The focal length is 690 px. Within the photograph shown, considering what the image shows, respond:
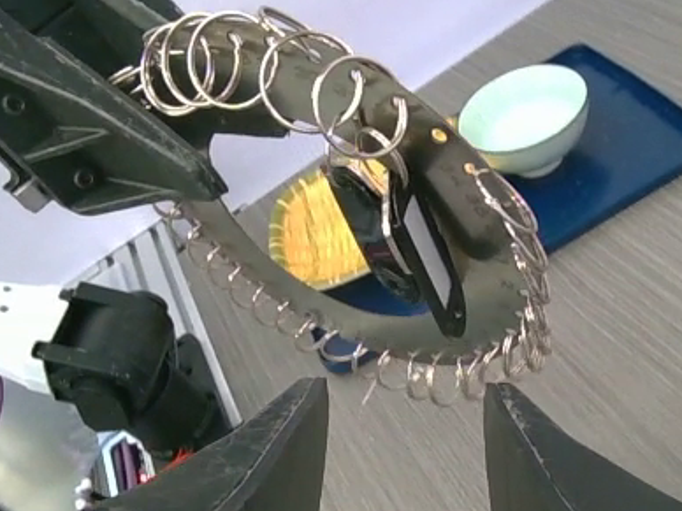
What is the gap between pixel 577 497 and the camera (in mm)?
79

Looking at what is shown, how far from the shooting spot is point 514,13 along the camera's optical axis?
828 mm

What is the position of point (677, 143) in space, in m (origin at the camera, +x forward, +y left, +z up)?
(0.537, -0.271, 0.091)

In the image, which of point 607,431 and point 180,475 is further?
point 607,431

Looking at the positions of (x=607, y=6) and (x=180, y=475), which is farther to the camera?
(x=607, y=6)

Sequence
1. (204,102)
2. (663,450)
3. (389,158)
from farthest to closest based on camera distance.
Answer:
(663,450) → (204,102) → (389,158)

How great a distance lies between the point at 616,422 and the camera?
0.410m

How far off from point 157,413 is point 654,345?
35.5 cm

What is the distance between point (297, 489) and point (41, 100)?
0.157 meters

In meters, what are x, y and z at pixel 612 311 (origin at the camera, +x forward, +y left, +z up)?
(0.464, -0.190, -0.039)

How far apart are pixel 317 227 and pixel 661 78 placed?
339mm

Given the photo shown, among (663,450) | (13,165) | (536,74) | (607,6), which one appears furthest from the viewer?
(607,6)

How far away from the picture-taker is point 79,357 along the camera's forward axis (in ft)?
1.533

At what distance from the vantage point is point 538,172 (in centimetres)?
57.4

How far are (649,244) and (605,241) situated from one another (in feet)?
0.109

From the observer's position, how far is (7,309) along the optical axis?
1.587 ft

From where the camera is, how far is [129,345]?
482 millimetres

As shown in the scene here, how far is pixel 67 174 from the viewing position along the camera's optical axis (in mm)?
236

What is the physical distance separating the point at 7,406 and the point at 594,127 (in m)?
0.633

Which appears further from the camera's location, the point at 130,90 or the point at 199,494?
the point at 130,90

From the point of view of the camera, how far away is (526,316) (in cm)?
17.4

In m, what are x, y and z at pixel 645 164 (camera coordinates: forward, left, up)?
(0.538, -0.245, 0.074)

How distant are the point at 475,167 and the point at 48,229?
0.710 metres
